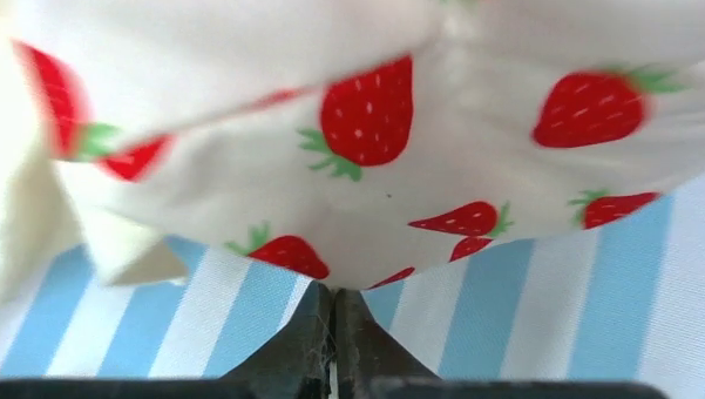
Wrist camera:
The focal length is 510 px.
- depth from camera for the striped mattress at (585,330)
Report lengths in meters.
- 0.164 m
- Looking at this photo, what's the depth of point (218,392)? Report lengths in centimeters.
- 3.2 cm
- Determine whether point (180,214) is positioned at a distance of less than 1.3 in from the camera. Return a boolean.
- false
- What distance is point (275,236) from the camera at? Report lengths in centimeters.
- 9.2 cm
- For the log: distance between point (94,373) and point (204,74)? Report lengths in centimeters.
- 16.0 cm
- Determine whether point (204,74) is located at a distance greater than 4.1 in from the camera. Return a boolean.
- false
